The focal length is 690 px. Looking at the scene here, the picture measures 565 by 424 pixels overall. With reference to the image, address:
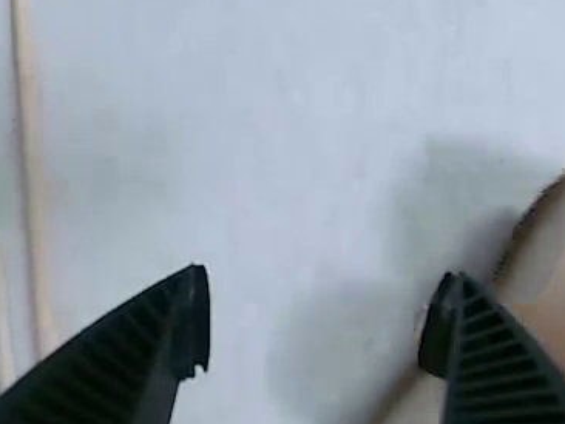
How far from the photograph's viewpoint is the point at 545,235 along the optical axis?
190mm

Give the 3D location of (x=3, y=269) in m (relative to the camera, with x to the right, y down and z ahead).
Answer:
(-0.089, 0.018, 0.219)

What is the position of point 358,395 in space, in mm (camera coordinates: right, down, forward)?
(24, 58, 222)

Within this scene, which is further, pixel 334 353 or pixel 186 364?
pixel 334 353

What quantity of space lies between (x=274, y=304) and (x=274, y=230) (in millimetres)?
24

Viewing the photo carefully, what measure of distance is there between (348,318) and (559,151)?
3.30 inches

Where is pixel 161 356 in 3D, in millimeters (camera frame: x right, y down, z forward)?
(-19, 23, 111)

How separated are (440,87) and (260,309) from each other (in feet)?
0.29

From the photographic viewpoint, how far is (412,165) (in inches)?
8.66

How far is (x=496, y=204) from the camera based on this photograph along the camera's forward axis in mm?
221

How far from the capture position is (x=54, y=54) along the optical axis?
0.711 ft

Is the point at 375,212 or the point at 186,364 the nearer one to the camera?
the point at 186,364

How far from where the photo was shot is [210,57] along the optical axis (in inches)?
8.57

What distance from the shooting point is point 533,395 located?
3.93 inches

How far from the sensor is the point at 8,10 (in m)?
0.22

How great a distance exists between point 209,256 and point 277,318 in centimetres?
2.9

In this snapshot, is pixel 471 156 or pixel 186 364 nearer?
pixel 186 364

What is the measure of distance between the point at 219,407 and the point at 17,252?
0.266 ft

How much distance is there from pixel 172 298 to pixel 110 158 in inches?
4.21

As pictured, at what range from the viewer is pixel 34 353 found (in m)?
0.22

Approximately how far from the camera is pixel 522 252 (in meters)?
0.20
